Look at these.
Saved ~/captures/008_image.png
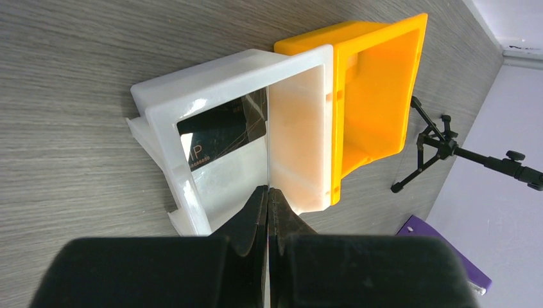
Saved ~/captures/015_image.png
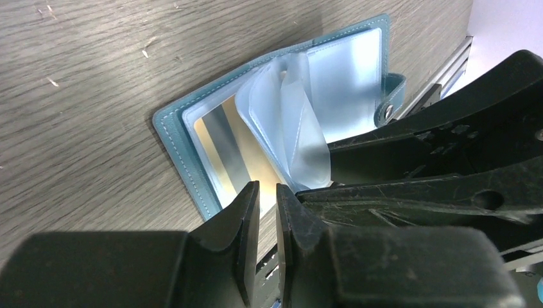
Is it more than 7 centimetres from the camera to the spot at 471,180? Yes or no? yes
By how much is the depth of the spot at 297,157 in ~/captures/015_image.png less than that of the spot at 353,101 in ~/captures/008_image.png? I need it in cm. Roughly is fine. 17 centimetres
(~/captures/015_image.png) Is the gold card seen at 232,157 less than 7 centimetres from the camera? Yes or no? no
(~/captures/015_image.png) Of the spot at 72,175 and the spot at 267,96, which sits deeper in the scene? the spot at 267,96
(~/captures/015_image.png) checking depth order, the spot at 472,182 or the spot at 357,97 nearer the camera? the spot at 472,182
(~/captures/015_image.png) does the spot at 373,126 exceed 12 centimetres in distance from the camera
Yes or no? yes
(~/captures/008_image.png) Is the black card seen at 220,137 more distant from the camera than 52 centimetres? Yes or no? no
